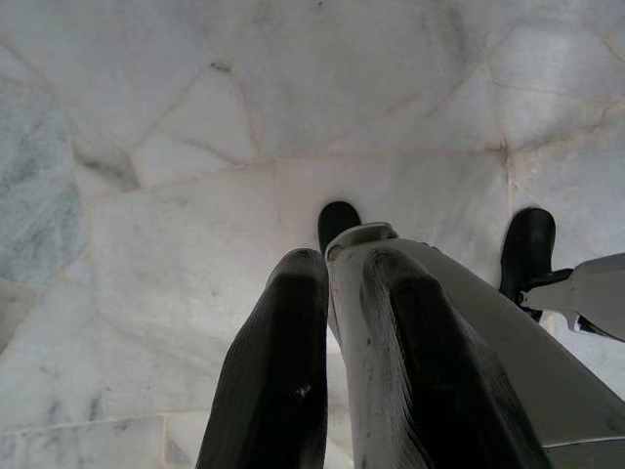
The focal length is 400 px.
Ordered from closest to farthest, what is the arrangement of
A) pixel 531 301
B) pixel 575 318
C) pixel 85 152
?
pixel 575 318 < pixel 531 301 < pixel 85 152

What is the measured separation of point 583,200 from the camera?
0.64 meters

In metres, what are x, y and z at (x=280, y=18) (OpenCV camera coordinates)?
(-0.053, -0.349, 0.633)

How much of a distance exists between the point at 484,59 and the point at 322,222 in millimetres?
370

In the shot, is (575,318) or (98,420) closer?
(575,318)

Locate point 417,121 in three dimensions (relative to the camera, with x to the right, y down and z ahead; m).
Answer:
(0.168, -0.184, 0.641)

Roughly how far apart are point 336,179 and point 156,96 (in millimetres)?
327

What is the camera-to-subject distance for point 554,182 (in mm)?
643

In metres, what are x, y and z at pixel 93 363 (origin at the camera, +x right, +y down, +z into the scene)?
(-0.394, 0.230, 0.707)

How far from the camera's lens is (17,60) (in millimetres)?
661

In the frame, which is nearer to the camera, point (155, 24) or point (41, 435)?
point (155, 24)

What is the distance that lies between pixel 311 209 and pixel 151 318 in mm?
337

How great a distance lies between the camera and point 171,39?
0.64m

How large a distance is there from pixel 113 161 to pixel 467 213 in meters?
0.60

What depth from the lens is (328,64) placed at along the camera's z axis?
638 millimetres

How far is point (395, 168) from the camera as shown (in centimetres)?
64.9

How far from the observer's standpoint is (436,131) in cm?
64.2

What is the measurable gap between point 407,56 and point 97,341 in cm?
72.0

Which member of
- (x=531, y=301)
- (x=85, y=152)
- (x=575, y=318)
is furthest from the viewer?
(x=85, y=152)

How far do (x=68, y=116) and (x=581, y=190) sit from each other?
86.0cm

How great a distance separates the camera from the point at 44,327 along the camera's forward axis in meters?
0.70

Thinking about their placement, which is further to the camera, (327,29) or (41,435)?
(41,435)

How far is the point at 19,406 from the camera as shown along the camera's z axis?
72.3 centimetres
